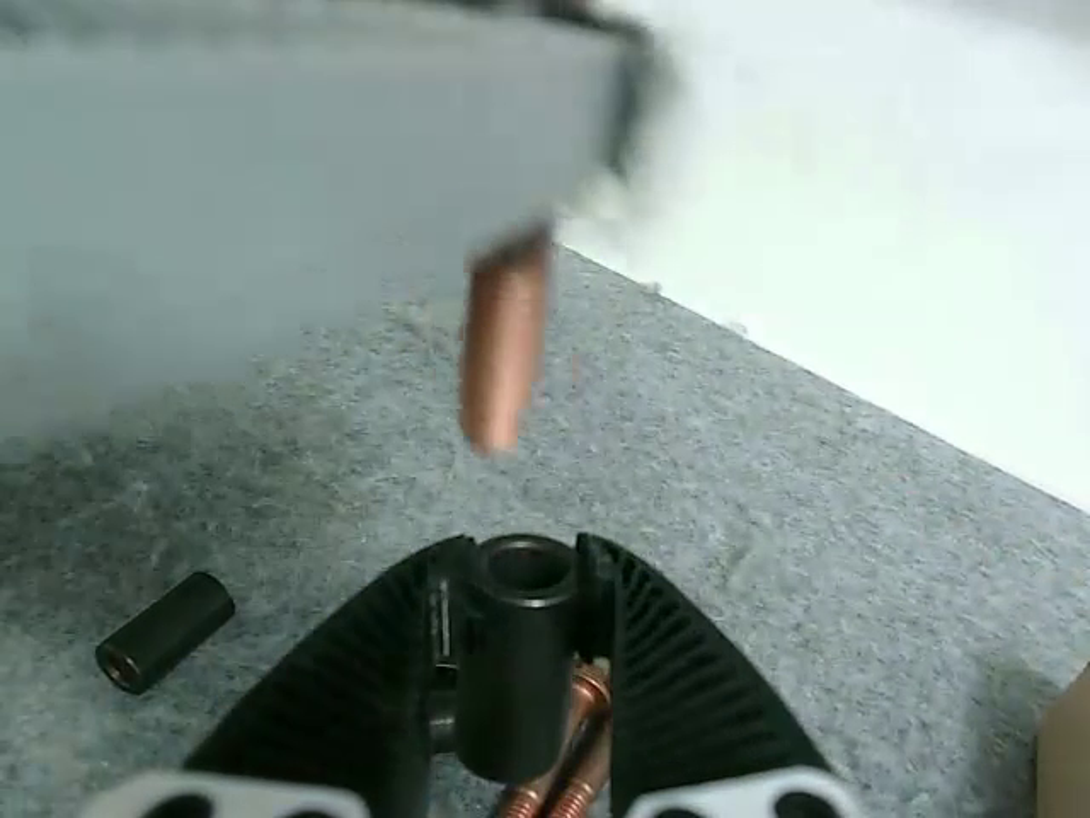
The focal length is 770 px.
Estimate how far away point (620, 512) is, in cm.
32.2
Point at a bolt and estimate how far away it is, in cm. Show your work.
Position in the image: (506, 350)
Endpoints: (462, 334), (543, 345)
Size in pixels = √((543 − 462)² + (345 − 334)²) = 82 px
Real size ≈ 1.0 cm
Distance = focal length × real size / size in pixels = 770 × 1.0 / 82 = 9.4 cm
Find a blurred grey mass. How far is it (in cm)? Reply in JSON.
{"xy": [309, 154], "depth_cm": 4.6}
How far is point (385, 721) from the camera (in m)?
0.085
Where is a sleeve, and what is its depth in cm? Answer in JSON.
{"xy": [515, 639], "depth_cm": 11.4}
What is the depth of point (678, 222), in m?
0.488
